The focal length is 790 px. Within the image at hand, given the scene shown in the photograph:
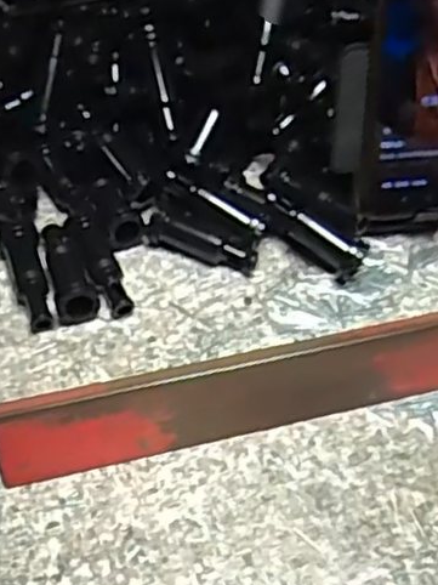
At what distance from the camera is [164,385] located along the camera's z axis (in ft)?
1.29

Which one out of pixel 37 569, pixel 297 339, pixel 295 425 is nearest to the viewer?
pixel 37 569

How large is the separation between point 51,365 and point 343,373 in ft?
0.51

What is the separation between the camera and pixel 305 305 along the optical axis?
0.47 meters

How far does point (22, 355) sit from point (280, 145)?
0.692 ft

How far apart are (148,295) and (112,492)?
0.422 ft

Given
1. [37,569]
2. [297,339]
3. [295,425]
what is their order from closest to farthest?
[37,569]
[295,425]
[297,339]

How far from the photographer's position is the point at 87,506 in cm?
37.2

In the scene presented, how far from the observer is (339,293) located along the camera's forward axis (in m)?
0.47

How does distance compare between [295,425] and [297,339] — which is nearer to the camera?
[295,425]

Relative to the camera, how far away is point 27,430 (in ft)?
1.23

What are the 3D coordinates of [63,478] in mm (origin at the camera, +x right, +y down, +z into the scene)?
(-77, 92, 384)

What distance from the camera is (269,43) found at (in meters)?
0.51

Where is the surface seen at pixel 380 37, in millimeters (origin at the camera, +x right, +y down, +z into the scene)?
(85, -131, 450)

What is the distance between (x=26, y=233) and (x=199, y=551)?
0.22 meters

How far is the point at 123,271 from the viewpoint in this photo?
0.48 meters

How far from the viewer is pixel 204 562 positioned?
35.5cm

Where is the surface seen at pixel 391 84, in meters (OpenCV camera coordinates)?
(0.094, -0.109, 0.459)

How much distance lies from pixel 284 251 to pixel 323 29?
5.92 inches

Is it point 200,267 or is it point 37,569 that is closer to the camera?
point 37,569

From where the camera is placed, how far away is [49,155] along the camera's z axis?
0.52 metres

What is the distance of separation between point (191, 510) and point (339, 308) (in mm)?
156

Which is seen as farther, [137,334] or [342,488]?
[137,334]
